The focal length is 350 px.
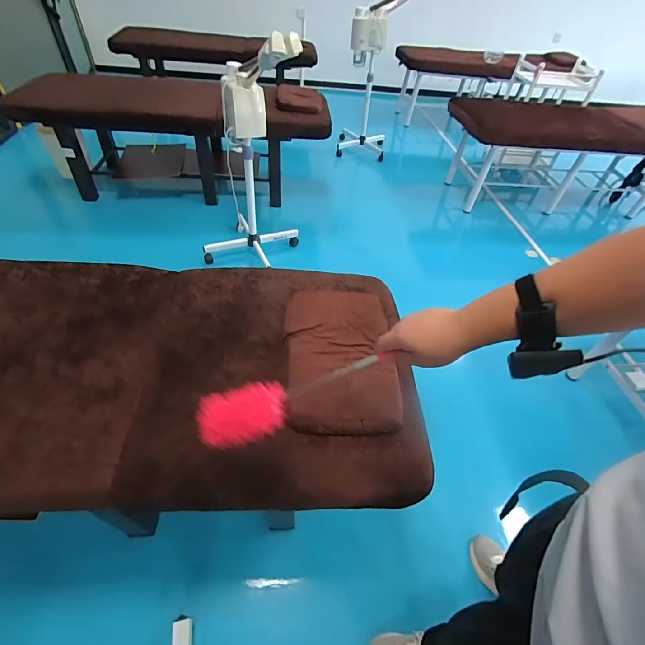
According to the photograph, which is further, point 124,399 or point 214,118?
point 214,118

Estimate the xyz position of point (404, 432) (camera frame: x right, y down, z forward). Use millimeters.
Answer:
(182, 245, 786)

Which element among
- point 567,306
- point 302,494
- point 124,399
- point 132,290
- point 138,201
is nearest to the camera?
point 567,306

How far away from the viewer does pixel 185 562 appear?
99.0 cm

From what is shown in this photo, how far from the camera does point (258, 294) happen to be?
1.01m

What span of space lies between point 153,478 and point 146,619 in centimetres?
58.2

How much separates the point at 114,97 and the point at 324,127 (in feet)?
3.70

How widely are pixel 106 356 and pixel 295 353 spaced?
0.45 m

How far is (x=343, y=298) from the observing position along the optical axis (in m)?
0.99

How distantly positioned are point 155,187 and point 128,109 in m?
0.68

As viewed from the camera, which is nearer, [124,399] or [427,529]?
[124,399]

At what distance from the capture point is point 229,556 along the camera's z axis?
102.3cm

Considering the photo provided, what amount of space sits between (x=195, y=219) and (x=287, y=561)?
1873 mm

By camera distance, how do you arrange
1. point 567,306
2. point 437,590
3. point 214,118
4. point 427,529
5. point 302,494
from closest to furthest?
point 567,306, point 302,494, point 437,590, point 427,529, point 214,118

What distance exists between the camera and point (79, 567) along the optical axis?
1.00 meters

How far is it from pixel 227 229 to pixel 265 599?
1848mm

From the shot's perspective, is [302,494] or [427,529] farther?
[427,529]

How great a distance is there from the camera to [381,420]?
0.77 meters

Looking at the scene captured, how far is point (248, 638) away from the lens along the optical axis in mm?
936

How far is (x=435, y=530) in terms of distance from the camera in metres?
1.21

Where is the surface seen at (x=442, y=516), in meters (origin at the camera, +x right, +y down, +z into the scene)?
(0.436, 0.705, 1.278)

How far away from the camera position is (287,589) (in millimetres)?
1011

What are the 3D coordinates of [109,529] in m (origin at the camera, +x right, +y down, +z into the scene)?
(-0.625, 0.608, 1.033)
